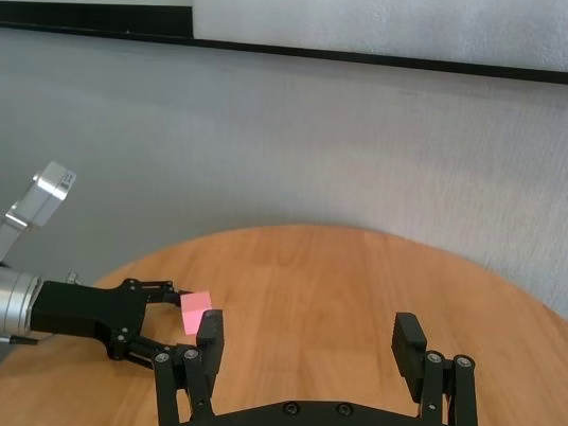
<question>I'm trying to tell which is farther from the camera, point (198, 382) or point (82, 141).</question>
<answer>point (82, 141)</answer>
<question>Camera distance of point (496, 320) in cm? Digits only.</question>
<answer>45.4</answer>
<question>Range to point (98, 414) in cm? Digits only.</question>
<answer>35.2</answer>
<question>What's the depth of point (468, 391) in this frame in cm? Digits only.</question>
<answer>12.7</answer>
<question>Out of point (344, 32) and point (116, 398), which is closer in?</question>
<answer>point (116, 398)</answer>
